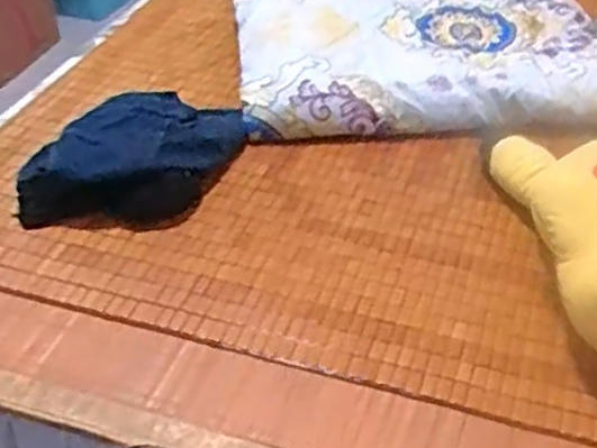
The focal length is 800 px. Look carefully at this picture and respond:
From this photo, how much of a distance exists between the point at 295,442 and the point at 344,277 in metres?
0.279

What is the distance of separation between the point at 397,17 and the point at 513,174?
0.466 m

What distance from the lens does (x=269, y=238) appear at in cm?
117.7

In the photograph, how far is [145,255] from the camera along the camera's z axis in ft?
3.744

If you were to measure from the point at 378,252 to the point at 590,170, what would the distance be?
320mm

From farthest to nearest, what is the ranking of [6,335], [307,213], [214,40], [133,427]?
[214,40] > [307,213] > [6,335] > [133,427]

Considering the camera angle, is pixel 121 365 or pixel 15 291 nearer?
pixel 121 365

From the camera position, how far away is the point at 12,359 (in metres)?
1.015

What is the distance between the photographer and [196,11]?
168.2 centimetres

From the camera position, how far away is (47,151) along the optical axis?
120.3cm

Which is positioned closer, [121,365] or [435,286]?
[121,365]

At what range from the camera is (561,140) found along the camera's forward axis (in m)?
1.362

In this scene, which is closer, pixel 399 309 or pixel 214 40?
pixel 399 309

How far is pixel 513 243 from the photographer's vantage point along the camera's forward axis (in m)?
1.180

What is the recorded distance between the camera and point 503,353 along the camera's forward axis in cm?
101.1

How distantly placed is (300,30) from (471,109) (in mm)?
338

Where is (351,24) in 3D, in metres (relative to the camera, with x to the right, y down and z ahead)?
(0.099, -0.372, 1.487)

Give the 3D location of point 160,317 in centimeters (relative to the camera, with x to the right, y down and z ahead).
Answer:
(-18.1, 12.3, 105.6)

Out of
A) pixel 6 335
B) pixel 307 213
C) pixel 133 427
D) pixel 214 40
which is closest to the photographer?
pixel 133 427

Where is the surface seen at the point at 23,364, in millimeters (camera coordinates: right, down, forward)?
(-343, 176, 1014)

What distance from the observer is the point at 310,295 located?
1.093 m

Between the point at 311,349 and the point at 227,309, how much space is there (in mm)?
132

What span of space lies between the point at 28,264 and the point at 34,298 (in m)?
0.063
